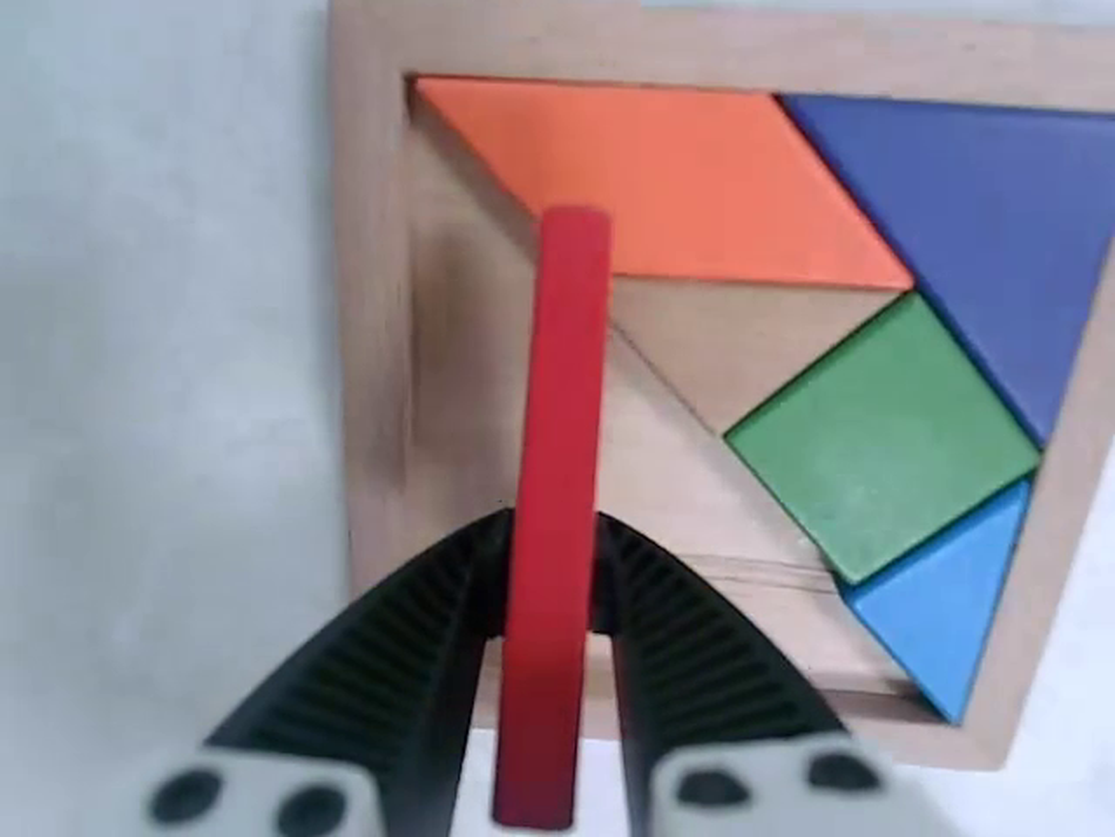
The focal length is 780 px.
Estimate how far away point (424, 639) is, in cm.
9.7
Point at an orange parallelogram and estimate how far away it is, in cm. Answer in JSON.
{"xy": [680, 166], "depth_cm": 10.9}
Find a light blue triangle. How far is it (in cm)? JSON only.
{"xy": [941, 595], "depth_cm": 13.0}
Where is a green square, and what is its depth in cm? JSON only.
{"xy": [885, 436], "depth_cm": 12.1}
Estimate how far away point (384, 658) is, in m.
0.093
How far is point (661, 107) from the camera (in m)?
0.106
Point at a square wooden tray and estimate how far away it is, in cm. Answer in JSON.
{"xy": [370, 314], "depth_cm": 12.5}
